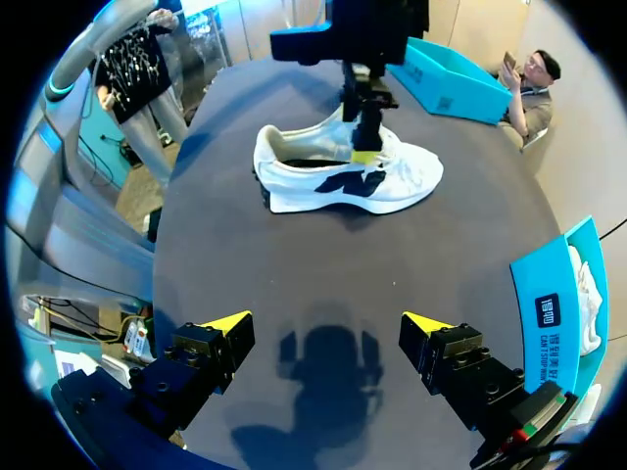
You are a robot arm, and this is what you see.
The photo places the shoe located at (x=333, y=186) at a depth of 25.9 centimetres.
The distance from the camera to the surface at (x=269, y=168) comes out to 23.0 centimetres.
The scene depth at the surface at (x=227, y=232) is 29.9 centimetres.
The depth of the surface at (x=353, y=402) is 21.0 centimetres.
Of the two, the surface at (x=255, y=408) and the surface at (x=500, y=248), the one nearest the camera is the surface at (x=255, y=408).
The distance from the camera to the surface at (x=392, y=382) comes out to 21.8 centimetres.
